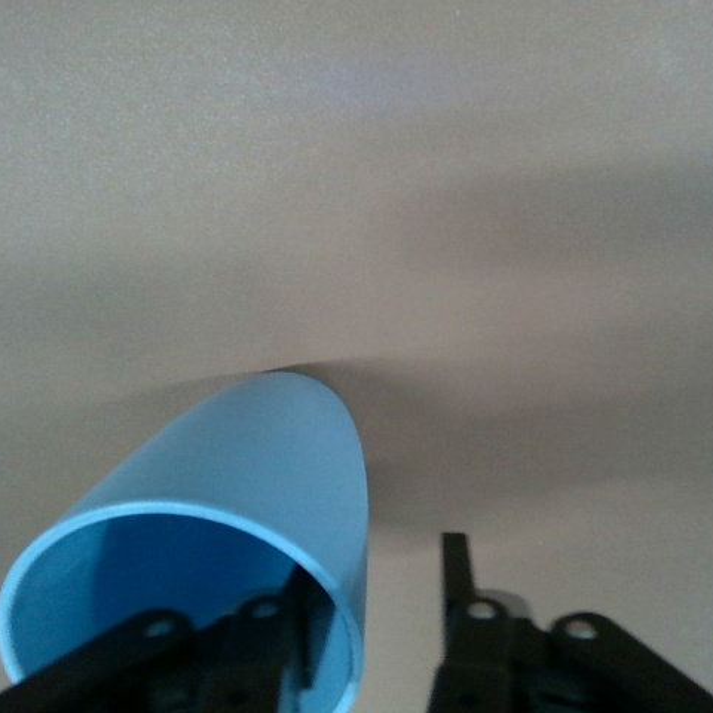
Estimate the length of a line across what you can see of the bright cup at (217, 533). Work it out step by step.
Real size ≈ 6.6 cm
Edges: (63, 517), (366, 549)
Size in pixels = √((366 − 63)² + (549 − 517)²) = 305 px
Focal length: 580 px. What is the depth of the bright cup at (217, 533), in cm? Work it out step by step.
Distance from the camera = focal length × real size ÷ size in pixels = 580 × 6.6 ÷ 305 = 12.6 cm
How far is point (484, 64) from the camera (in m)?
0.180
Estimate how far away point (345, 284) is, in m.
0.204
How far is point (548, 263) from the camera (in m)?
0.203
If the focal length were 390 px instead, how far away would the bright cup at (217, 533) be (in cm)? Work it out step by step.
Distance from the camera = focal length × real size ÷ size in pixels = 390 × 6.6 ÷ 305 = 8.4 cm
